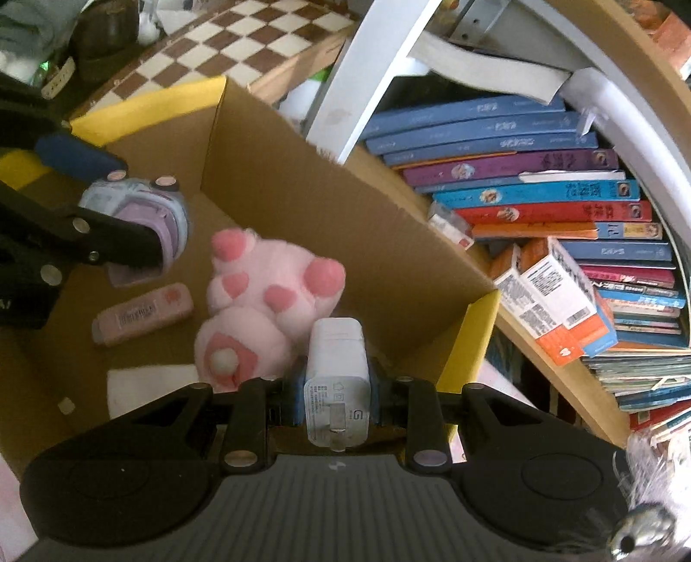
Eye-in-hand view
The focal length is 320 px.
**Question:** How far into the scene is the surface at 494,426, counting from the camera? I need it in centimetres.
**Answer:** 6.3 cm

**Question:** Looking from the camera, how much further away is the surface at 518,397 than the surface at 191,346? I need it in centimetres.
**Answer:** 10.7 cm

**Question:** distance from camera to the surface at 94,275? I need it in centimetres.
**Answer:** 19.5 cm

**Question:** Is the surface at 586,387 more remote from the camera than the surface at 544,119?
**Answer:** yes

